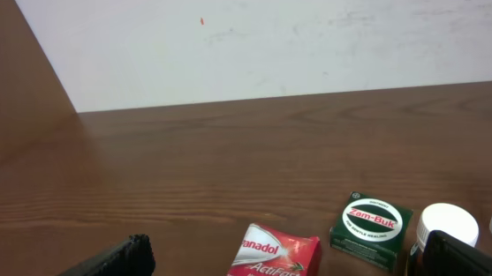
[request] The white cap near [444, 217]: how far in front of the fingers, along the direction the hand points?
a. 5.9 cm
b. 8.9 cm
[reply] a
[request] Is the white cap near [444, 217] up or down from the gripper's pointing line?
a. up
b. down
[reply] b
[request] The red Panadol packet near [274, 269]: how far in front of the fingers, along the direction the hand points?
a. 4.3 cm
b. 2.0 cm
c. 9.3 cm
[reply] c
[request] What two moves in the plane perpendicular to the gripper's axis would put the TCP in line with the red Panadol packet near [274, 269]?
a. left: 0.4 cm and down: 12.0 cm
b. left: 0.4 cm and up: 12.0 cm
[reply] a
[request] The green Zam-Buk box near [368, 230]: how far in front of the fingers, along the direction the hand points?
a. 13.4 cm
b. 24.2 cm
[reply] a
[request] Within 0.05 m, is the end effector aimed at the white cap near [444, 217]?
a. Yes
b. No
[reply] b
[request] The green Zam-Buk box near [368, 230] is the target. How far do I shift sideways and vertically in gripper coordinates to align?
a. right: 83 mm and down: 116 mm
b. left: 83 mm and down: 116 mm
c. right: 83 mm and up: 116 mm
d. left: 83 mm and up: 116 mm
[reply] a
